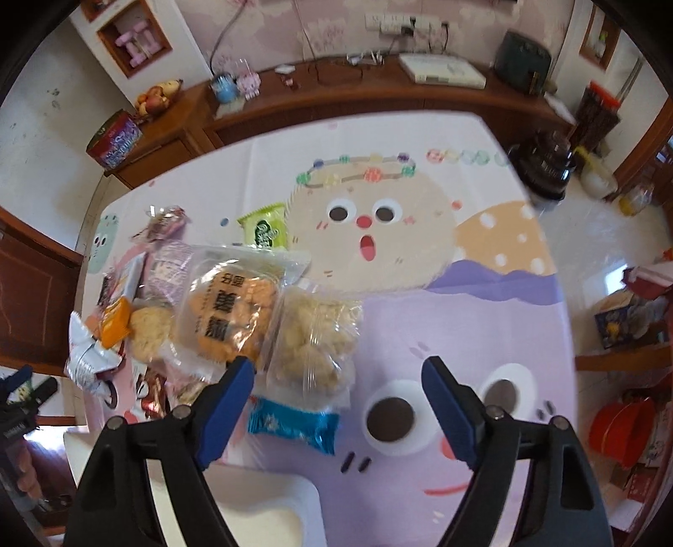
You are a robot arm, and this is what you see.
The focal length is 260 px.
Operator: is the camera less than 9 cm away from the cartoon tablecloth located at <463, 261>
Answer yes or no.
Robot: No
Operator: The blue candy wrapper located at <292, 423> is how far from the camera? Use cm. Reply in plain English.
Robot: About 17.5 cm from the camera.
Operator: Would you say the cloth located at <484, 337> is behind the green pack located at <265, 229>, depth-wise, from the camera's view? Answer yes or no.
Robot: No
